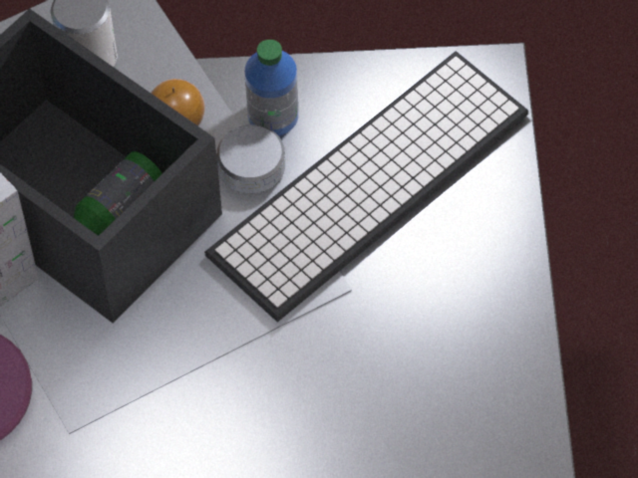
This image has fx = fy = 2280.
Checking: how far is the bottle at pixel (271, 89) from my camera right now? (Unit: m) ~2.79 m
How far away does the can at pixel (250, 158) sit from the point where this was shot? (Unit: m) ~2.81 m
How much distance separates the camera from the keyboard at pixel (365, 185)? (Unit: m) ~2.81 m
